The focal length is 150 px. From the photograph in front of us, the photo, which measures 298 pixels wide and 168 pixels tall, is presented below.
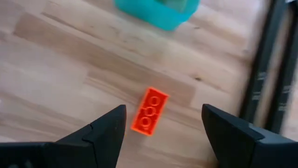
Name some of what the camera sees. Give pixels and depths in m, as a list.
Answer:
- red brick [149, 112]: 0.219 m

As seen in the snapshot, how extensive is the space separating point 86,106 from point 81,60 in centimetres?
6.9

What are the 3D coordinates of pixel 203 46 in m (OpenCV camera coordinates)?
(0.091, -0.067, 0.267)

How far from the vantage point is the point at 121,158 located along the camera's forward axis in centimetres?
22.8

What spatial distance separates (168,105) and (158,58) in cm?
7.9

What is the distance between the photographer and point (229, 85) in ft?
0.885

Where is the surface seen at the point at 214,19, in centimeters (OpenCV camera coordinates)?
(11.5, -12.0, 27.6)

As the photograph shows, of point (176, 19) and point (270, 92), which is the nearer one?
point (176, 19)

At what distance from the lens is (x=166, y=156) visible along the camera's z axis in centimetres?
24.0

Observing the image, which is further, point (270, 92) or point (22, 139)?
point (270, 92)

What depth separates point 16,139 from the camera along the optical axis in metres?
0.205

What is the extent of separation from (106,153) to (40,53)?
0.218 meters

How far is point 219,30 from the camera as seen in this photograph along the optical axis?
277mm

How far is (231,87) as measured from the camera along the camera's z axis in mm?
270

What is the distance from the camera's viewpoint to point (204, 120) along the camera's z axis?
0.103 m

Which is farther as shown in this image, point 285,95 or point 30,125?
point 285,95

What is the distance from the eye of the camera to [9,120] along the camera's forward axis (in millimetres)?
205

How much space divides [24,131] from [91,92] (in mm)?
103
